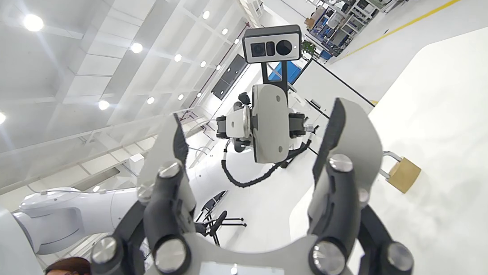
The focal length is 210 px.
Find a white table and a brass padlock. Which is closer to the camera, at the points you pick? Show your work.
White table: at (458, 137), depth ≈ 27.0 cm
Brass padlock: at (404, 175), depth ≈ 29.7 cm
Compare the depths: 27.0 < 29.7
Answer: white table
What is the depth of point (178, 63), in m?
5.179
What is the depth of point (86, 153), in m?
4.351
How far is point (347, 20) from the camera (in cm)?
536.7
